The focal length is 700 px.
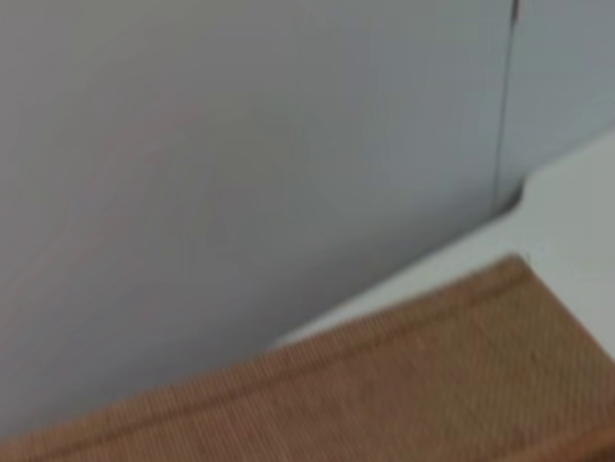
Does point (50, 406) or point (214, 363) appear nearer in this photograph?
point (50, 406)

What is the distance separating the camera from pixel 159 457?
0.261 metres

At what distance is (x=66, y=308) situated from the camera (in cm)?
30.2

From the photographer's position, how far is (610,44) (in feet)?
1.578

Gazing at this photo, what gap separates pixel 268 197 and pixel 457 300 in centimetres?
10.3

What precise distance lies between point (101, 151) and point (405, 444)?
165mm

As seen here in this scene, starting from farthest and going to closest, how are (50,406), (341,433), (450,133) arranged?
(450,133)
(50,406)
(341,433)

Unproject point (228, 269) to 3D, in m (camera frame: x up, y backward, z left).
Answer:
(-0.020, -0.349, 0.040)

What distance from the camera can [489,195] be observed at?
461 millimetres

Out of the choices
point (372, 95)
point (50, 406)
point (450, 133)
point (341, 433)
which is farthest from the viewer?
point (450, 133)

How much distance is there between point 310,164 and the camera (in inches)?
13.91

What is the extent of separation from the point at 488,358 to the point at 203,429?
4.67 inches

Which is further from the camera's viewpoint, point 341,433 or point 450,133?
point 450,133

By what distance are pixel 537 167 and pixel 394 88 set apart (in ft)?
0.535

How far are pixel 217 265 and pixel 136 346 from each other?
5.4 centimetres

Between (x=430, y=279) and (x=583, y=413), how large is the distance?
0.415 feet

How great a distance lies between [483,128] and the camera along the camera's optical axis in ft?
1.413

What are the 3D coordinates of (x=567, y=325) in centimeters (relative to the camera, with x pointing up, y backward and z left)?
(-3.9, -30.0, -10.9)

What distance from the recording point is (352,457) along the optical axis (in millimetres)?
260

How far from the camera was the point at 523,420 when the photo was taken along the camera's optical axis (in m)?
0.269

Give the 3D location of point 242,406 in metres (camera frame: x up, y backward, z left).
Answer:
(-0.069, -0.277, 0.026)

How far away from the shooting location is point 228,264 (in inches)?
13.68
